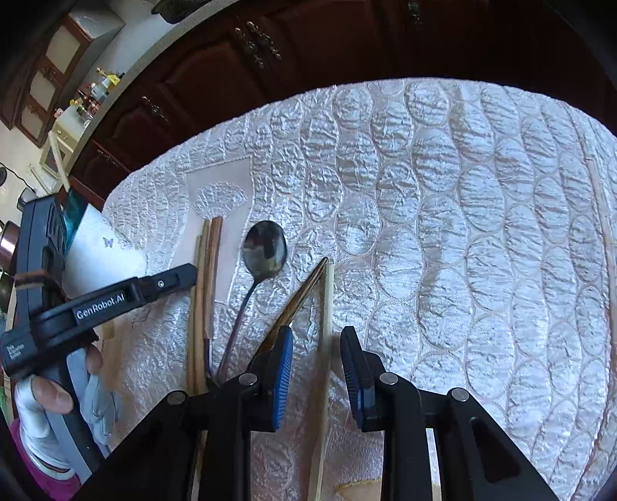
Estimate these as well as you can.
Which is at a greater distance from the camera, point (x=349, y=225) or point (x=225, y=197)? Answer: point (x=225, y=197)
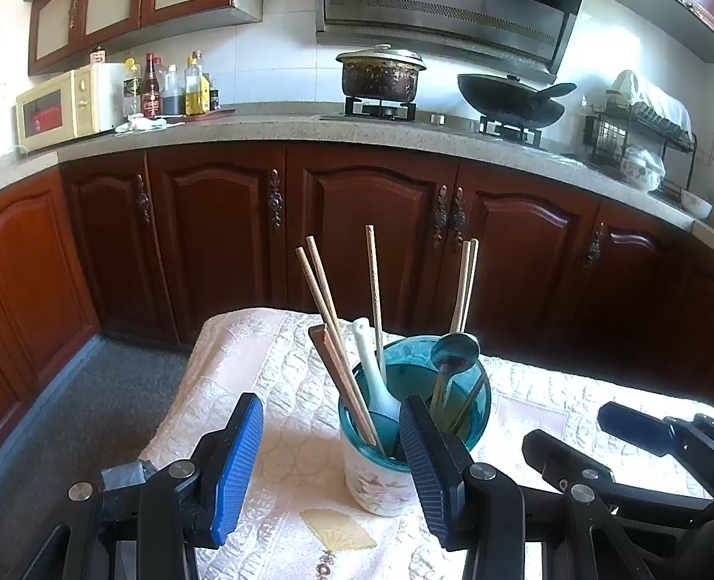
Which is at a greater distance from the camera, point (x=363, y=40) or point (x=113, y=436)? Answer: point (x=363, y=40)
